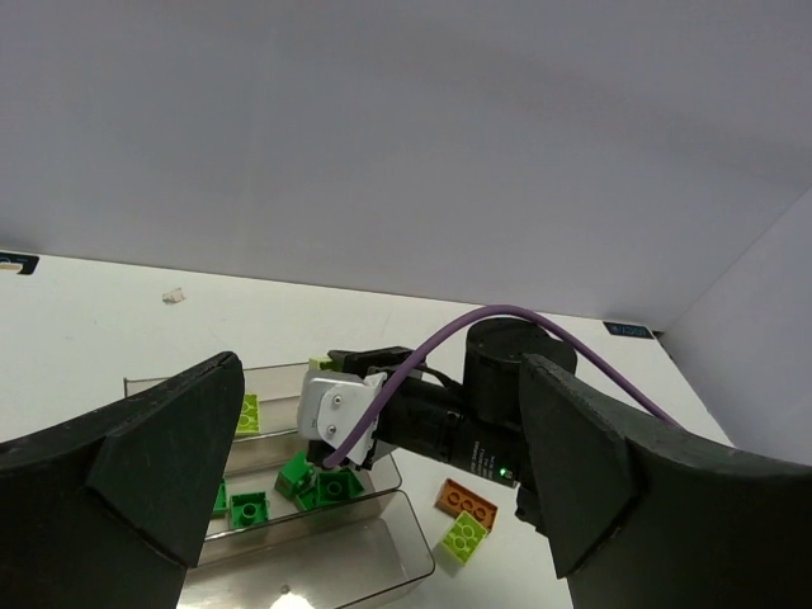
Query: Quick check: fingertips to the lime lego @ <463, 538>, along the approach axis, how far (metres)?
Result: Around 0.055m forward.
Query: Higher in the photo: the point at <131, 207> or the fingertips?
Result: The point at <131, 207> is higher in the photo.
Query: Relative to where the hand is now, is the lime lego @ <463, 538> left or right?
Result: Right, judging by the image.
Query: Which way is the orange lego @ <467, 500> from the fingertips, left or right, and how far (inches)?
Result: 3.2in right.
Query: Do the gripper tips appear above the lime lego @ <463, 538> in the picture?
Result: Yes.
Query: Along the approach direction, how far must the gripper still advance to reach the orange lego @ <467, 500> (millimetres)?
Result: Estimated 99mm.
